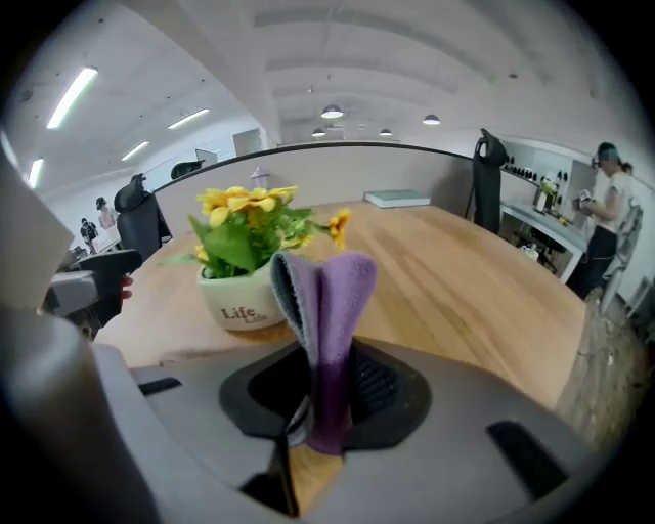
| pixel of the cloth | column 333, row 298 |
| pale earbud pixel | no pale earbud in this image |
